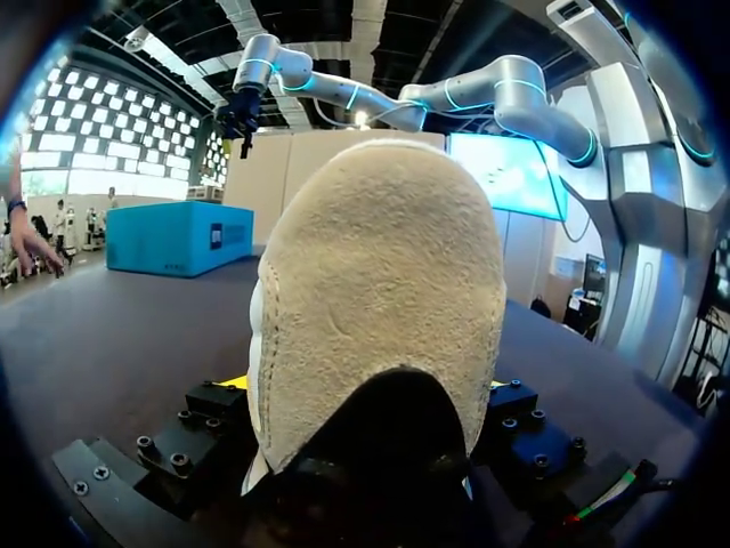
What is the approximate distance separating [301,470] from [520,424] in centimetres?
6.5

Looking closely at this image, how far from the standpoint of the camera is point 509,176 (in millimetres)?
1536

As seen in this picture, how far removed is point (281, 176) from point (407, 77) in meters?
4.25

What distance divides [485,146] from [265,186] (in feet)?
7.15

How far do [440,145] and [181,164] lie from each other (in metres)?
6.21

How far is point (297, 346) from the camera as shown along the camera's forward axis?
50 millimetres

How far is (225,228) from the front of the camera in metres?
0.48

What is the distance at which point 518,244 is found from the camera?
84.80 inches

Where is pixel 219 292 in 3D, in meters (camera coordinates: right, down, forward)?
(-0.211, 0.019, 0.311)

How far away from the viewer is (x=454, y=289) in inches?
1.99

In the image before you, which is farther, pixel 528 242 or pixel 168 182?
pixel 168 182

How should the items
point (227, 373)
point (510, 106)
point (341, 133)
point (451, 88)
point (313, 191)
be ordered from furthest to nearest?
1. point (341, 133)
2. point (451, 88)
3. point (510, 106)
4. point (227, 373)
5. point (313, 191)

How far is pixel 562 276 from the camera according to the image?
2079 millimetres

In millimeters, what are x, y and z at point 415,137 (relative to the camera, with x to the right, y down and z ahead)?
(500, -1345, 1964)

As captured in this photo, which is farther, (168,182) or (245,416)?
(168,182)

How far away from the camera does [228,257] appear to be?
1.708ft

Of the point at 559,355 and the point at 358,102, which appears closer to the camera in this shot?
the point at 559,355

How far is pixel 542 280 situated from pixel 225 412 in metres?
3.13

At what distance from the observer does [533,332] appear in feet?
0.89

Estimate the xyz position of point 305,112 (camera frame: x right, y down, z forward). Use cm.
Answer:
(-131.1, -379.1, 440.8)

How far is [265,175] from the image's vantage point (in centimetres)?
226.6

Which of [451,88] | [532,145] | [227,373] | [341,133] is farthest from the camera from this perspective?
[341,133]

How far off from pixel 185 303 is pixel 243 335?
12.7 centimetres
